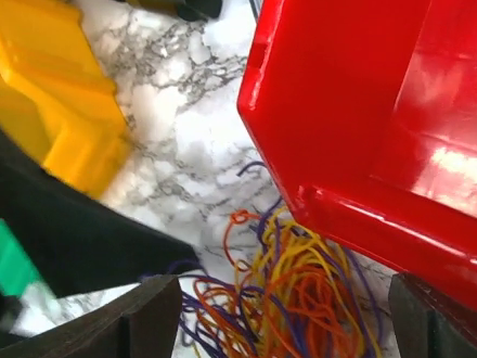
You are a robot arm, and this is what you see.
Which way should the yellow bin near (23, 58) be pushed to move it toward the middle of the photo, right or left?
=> right
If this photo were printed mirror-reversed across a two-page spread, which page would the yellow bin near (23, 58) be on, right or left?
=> right
